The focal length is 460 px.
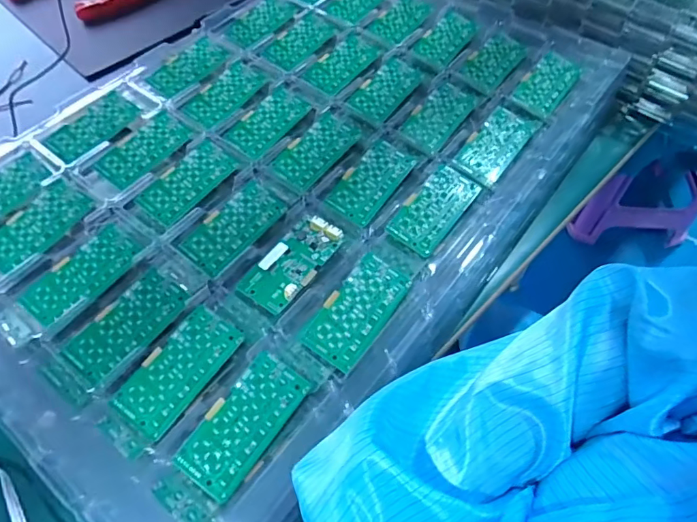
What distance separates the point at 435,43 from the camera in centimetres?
56.1

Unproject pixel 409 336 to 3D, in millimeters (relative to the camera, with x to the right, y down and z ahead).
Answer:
(50, 61, 370)

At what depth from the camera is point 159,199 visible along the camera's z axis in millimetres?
455

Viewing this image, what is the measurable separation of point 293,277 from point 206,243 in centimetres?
8.6

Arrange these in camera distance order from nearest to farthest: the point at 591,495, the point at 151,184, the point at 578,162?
the point at 591,495 → the point at 151,184 → the point at 578,162

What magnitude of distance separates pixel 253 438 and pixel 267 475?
0.088 feet

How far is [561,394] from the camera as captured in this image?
0.259 m

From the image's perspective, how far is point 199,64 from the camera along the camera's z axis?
0.565 meters

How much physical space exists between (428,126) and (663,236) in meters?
1.266

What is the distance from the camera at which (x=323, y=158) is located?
0.472m

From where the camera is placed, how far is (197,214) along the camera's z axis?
440 mm

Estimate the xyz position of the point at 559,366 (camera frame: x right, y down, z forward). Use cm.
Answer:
(12.4, 6.2, 26.1)

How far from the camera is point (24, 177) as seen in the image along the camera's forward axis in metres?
0.477

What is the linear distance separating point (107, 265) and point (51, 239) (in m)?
0.072

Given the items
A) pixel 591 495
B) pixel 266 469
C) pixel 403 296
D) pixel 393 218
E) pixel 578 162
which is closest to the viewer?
pixel 591 495

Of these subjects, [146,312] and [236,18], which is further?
[236,18]

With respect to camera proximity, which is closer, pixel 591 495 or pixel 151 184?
pixel 591 495

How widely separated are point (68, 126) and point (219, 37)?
206 mm

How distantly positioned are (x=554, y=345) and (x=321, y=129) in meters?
0.325

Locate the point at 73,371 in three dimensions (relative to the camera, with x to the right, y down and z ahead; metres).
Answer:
(-0.207, 0.084, 0.371)

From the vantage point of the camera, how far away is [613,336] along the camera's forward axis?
0.838 ft

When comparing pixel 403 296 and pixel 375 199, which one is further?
pixel 375 199

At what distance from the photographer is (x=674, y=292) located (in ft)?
0.817
